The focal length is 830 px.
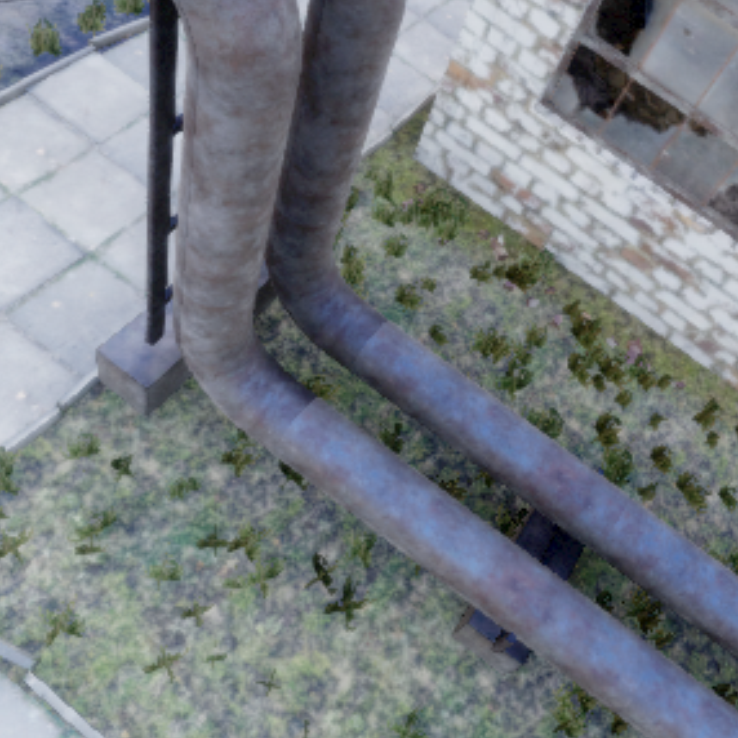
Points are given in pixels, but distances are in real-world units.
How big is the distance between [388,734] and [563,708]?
155cm

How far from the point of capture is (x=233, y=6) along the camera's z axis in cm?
394

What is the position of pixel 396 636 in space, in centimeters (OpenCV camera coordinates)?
(30, 227, 767)

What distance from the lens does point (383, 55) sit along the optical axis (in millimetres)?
5169

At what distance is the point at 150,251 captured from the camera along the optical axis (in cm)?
657

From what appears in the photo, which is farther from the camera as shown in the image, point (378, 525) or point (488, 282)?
point (488, 282)

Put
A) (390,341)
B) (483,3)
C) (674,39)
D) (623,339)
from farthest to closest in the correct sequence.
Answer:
(674,39) → (623,339) → (483,3) → (390,341)

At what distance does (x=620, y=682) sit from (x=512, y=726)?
52.1 inches

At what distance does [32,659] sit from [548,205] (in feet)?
21.4

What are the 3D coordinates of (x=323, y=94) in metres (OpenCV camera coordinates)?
(-0.29, -1.83, 5.40)

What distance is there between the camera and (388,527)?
22.7 feet

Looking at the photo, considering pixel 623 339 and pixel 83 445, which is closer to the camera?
pixel 83 445

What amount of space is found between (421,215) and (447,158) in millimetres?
903

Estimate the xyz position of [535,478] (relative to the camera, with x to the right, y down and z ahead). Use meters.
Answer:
(1.48, 0.93, 7.25)

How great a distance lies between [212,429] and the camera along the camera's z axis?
8219 mm

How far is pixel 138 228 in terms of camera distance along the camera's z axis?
29.7 feet

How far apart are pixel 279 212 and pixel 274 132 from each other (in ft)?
6.48

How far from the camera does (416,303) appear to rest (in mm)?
9150

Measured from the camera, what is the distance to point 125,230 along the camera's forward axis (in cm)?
902

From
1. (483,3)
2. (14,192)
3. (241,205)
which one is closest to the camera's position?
(241,205)

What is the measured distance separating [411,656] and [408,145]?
19.7 feet

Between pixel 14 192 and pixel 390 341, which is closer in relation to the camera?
pixel 390 341

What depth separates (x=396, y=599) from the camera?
781 cm
